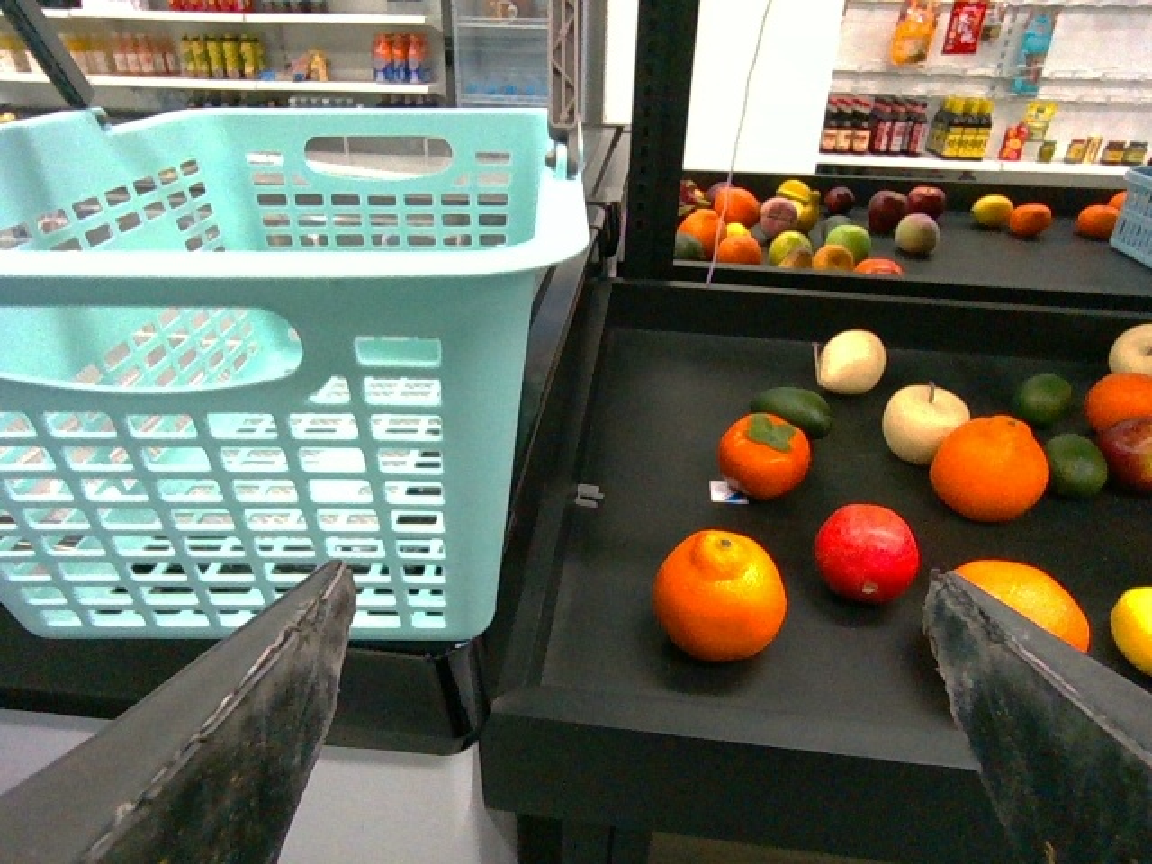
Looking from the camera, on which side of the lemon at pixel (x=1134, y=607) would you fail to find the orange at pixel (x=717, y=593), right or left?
Right
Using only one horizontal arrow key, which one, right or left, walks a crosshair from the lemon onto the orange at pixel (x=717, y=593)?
Left
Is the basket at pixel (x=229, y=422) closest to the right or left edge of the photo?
Left
